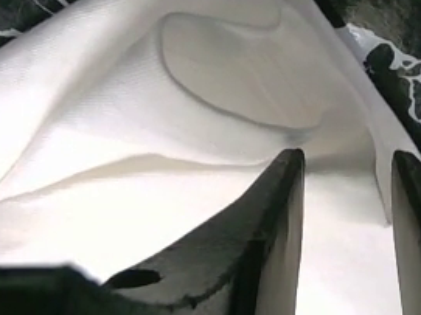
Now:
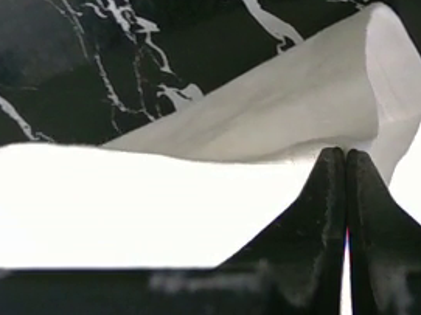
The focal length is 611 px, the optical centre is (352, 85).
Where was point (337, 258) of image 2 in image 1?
on the gripper
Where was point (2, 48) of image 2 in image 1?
out of view
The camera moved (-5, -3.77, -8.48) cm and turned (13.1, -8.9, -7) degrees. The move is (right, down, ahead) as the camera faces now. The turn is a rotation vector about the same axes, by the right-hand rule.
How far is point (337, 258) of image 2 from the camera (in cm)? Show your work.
Match in image 1: it moves with the camera, so can't triangulate
Depth: about 8.6 cm
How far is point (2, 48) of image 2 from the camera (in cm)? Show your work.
Match in image 1: out of view, so can't triangulate
Depth: about 27.2 cm
